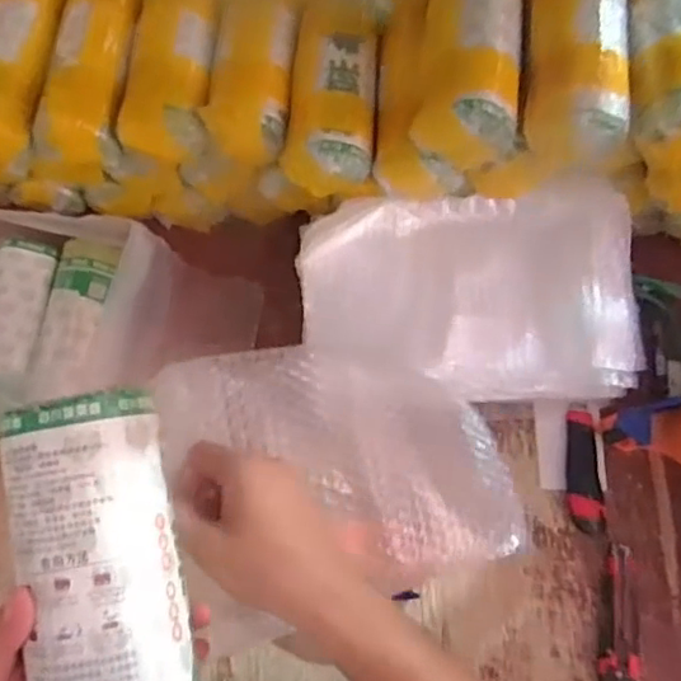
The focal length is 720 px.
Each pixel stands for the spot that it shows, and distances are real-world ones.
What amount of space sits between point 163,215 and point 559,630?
705 mm

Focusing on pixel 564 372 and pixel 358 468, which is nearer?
pixel 358 468

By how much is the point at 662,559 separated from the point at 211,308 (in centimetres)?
60.8

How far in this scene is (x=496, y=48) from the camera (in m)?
0.679

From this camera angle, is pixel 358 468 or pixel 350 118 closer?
pixel 358 468

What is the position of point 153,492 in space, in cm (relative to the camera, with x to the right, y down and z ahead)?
(-10.2, 8.3, 38.8)

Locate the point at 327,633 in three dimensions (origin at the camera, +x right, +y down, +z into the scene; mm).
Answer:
(-8, 164, 406)

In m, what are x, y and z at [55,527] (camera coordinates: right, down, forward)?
(-0.145, 0.095, 0.361)

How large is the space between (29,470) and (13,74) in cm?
59.4

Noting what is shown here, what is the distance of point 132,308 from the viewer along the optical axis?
851 mm

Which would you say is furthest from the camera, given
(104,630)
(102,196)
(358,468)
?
(102,196)

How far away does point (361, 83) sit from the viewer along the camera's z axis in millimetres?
776

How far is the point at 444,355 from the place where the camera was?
774 mm

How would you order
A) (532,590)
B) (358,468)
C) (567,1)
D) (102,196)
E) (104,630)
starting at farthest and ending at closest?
(102,196) > (532,590) > (567,1) > (358,468) > (104,630)

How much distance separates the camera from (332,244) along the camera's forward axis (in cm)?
80.7

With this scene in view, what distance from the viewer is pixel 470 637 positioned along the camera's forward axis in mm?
817

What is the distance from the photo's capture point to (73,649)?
356mm

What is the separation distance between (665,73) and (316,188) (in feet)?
1.186

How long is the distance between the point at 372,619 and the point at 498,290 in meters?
0.476

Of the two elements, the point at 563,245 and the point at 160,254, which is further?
the point at 160,254

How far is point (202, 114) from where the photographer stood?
766 millimetres

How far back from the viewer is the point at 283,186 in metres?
0.818

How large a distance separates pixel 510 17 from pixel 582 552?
587mm
